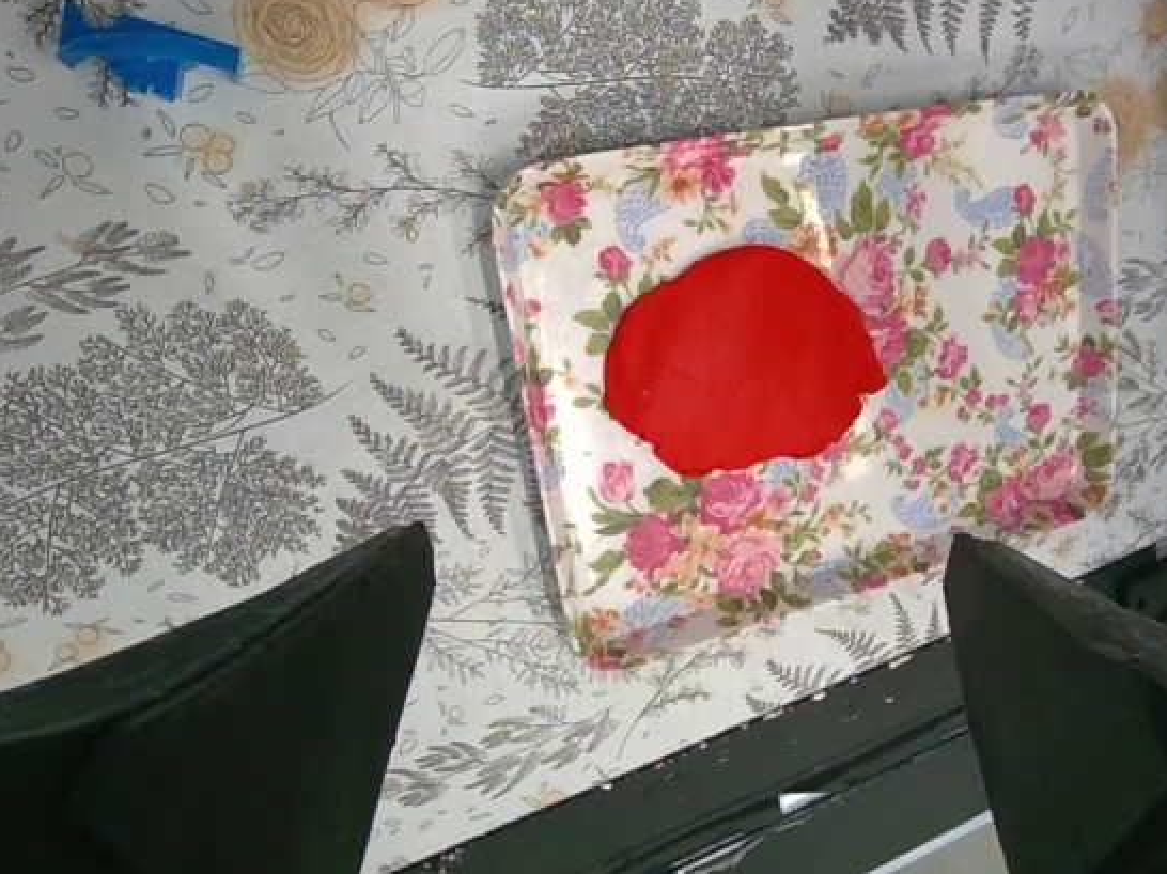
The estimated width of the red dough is 113 millimetres.
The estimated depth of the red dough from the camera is 394 millimetres.
